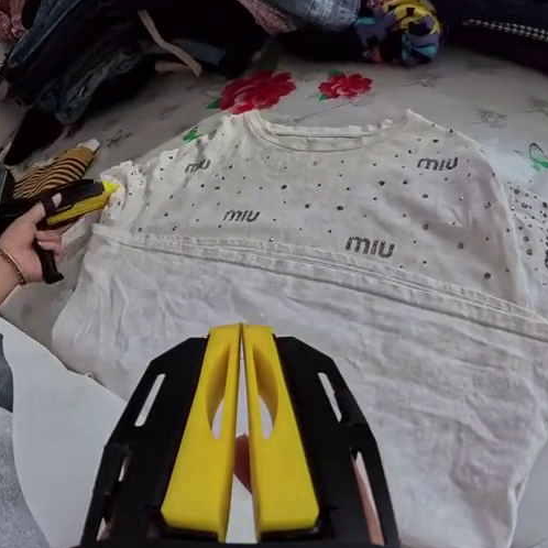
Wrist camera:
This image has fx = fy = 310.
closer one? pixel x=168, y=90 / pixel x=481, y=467 pixel x=481, y=467
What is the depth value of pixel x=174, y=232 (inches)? 15.2
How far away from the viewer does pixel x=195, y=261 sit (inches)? 13.9
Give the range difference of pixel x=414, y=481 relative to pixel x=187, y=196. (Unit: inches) -8.6
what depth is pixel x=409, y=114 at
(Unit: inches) 14.4
